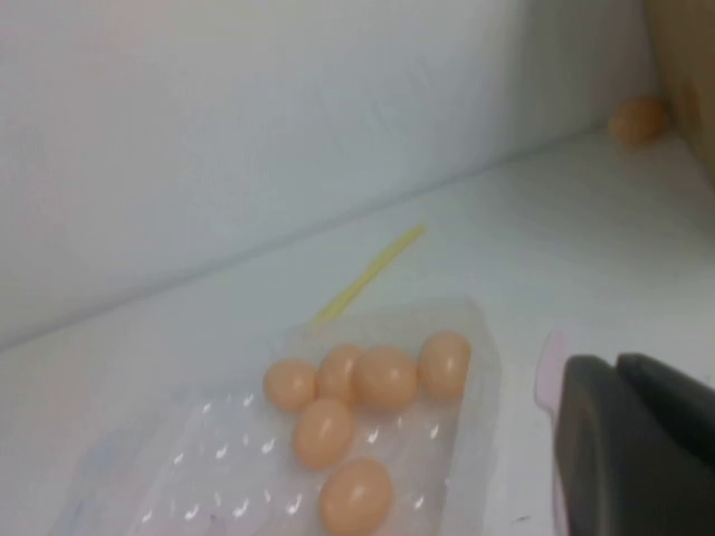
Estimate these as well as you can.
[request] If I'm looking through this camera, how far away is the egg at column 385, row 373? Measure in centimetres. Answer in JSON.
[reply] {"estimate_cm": 47.6}
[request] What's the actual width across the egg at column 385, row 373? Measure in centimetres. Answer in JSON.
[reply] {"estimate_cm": 4.8}
